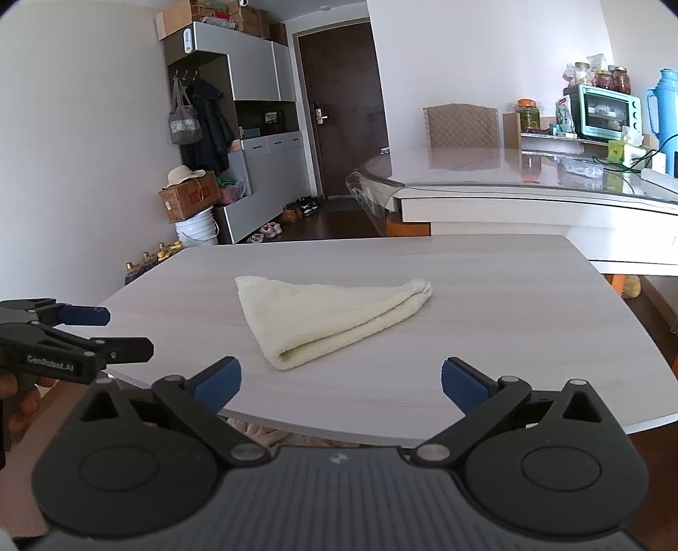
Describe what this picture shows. A two-jawed gripper faces a pale table with a folded cloth on it, in a home with a second table, a cabinet and a dark door behind, while a hand holds another gripper at the left.
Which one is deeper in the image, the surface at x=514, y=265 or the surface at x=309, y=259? the surface at x=309, y=259
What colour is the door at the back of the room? Dark brown
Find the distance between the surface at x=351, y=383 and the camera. 9 in
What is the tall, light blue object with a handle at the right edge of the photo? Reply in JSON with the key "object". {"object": "jug or thermos flask"}
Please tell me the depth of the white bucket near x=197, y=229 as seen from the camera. 80 in
